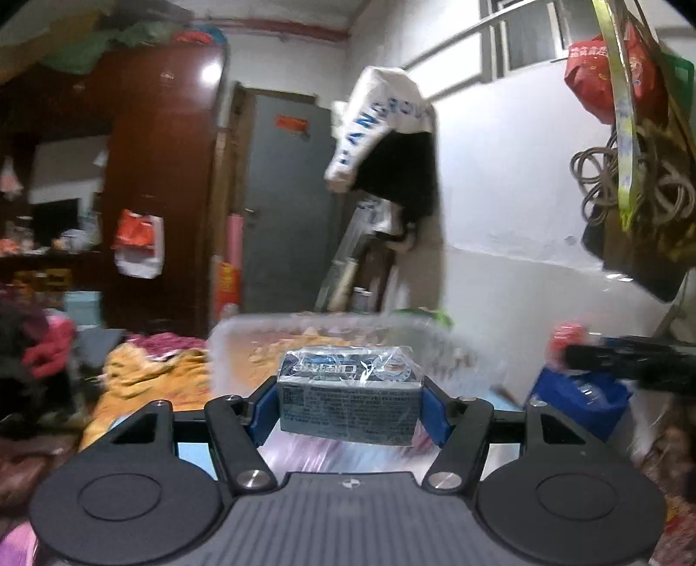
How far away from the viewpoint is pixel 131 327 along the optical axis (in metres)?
2.013

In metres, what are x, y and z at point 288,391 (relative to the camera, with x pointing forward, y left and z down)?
(0.128, 0.025, 0.034)

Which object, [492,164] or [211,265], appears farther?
[211,265]

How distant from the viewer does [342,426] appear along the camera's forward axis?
0.420 ft

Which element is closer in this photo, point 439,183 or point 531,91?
point 531,91

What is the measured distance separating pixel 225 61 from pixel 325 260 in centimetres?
197.9

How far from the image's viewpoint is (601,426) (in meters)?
0.525

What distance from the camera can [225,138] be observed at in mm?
2320

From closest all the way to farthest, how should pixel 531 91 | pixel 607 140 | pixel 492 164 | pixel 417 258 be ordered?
pixel 607 140 → pixel 531 91 → pixel 492 164 → pixel 417 258

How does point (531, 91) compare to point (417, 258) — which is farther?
point (417, 258)

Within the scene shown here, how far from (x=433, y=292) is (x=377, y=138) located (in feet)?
2.247

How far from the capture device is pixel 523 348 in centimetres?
91.1

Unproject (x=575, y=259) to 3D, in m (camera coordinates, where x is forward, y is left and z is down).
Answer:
(0.724, -0.611, -0.135)

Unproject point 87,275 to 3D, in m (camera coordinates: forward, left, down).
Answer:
(1.810, 1.932, -0.244)

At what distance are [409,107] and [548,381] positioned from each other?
4.102ft

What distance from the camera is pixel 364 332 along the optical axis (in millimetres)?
432

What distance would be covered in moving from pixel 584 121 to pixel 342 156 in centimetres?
86.5

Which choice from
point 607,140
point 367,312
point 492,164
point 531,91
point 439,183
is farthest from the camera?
point 367,312

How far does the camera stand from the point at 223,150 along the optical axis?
2.324 metres

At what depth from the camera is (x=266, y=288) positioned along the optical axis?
2672 millimetres

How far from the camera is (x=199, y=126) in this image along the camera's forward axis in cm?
185.9

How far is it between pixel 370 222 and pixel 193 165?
133.5cm

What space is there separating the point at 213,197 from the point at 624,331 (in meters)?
2.646
